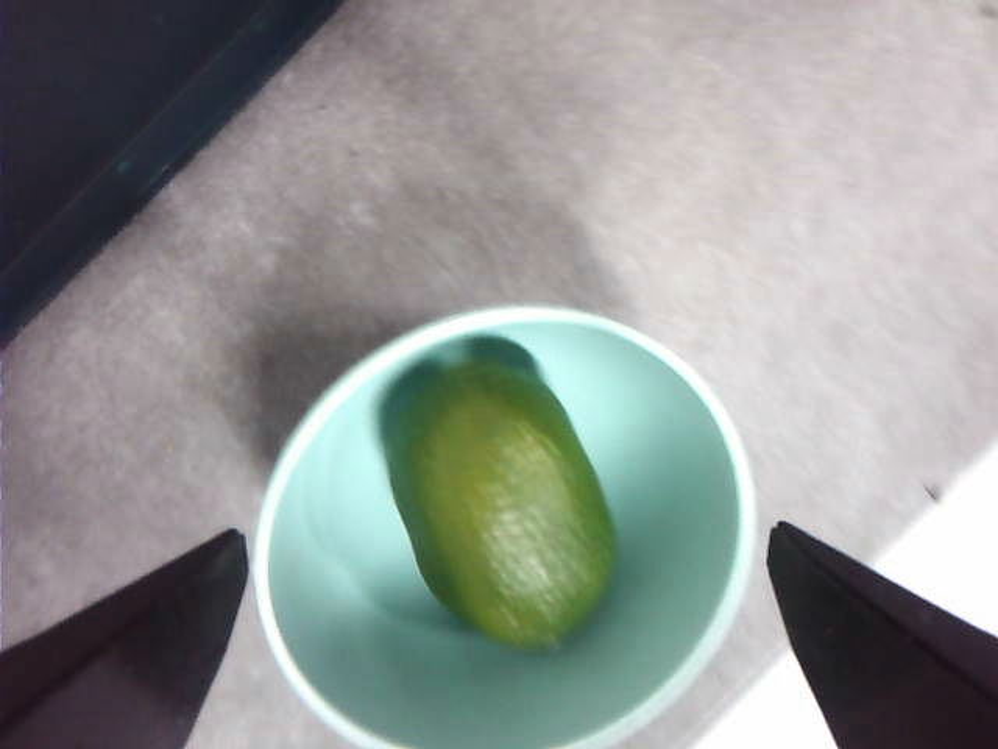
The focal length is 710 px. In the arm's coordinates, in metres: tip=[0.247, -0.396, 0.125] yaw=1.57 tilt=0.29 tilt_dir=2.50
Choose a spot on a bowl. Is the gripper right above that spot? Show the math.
Bowl: pixel (438, 679)
Going straight down, the gripper lands at: (475, 464)
Error right in the picture ~ -0.009 m
Error up in the picture ~ -0.063 m
Picture right, in the arm's axes = (cos(yaw), sin(yaw)) = (cos(1.57), sin(1.57)) = (0.001, 1.000)
Picture up, in the arm's axes = (-sin(yaw), cos(yaw)) = (-1.000, 0.001)
Move = error right * picture right + error up * picture up = -0.009 * (0.001, 1.000) + (-0.063) * (-1.000, 0.001) = (0.063, -0.009) m
New position = tip + move = (0.247, -0.396) + (0.063, -0.009) = (0.310, -0.405) m
Distance to move = sqrt(0.063**2 + (-0.009)**2) = 0.064 m
Lined up (within 0.02 m)? 0.064 >= 0.02, so no
